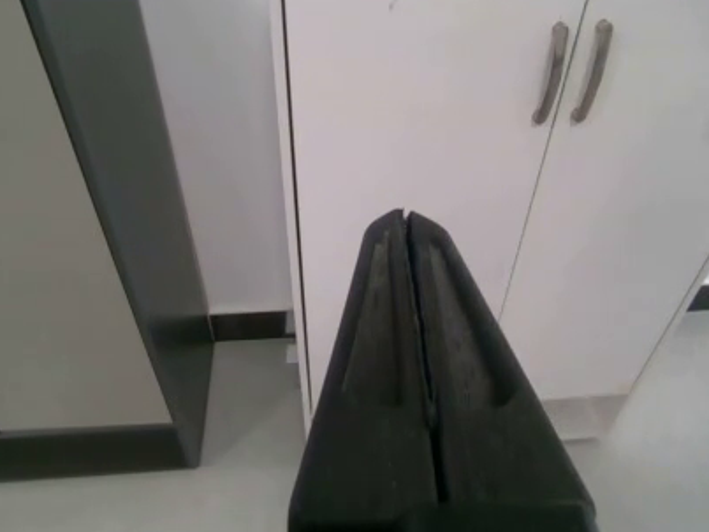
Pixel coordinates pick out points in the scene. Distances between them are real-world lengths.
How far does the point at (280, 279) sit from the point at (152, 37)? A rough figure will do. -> 19 inches.
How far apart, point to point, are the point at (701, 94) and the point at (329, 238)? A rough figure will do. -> 17 inches.
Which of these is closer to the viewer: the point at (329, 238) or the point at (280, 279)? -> The point at (329, 238).
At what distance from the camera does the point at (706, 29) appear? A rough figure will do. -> 21 inches.
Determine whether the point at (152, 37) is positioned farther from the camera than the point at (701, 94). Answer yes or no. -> Yes.
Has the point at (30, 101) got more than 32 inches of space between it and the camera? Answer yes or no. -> No.
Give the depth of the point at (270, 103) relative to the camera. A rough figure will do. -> 35 inches.
